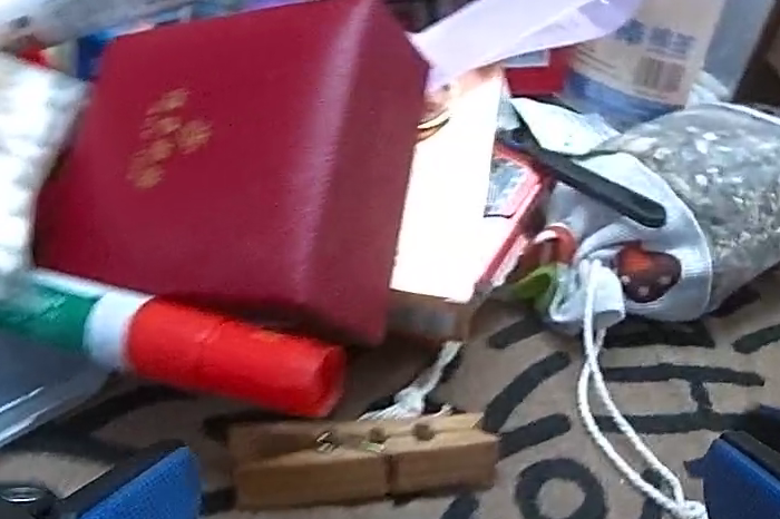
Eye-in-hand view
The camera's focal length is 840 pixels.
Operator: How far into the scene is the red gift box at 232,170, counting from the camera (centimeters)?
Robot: The scene depth at the red gift box at 232,170 is 16.2cm.
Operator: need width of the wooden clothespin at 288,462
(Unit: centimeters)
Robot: The breadth of the wooden clothespin at 288,462 is about 1.8cm.
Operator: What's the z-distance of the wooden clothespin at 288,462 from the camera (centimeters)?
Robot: The wooden clothespin at 288,462 is at a depth of 17.1cm.
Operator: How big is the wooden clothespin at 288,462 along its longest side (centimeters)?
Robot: The overall length of the wooden clothespin at 288,462 works out to 5.9cm.
